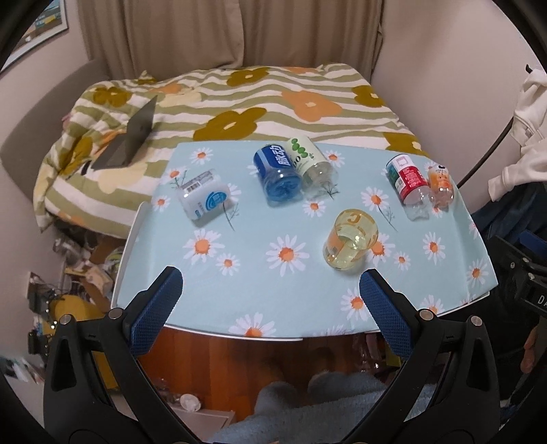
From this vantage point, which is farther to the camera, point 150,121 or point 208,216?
point 150,121

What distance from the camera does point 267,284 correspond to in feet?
0.938

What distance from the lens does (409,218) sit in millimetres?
350

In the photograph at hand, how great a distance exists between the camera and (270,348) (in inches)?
32.45

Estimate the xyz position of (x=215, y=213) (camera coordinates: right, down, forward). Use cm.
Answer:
(-9.6, 0.8, 35.3)

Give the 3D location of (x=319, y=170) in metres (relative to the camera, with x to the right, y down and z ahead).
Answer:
(0.079, -0.064, 0.343)

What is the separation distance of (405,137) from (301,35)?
3.655 feet

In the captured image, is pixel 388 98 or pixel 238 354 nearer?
pixel 238 354

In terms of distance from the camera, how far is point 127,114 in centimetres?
85.9

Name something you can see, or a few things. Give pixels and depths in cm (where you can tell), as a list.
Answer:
- clear yellow plastic cup (350, 240)
- laptop (131, 137): 64.0 cm
- table (239, 290): 28.0 cm

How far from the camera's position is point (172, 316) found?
0.819ft

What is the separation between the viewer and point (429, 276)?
281mm

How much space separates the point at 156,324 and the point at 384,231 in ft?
1.188

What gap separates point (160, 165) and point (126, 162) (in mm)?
167

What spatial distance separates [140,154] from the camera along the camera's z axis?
28.90 inches

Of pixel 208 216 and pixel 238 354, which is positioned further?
pixel 238 354

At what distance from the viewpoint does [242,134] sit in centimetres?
73.4

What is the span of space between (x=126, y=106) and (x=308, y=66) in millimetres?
1292
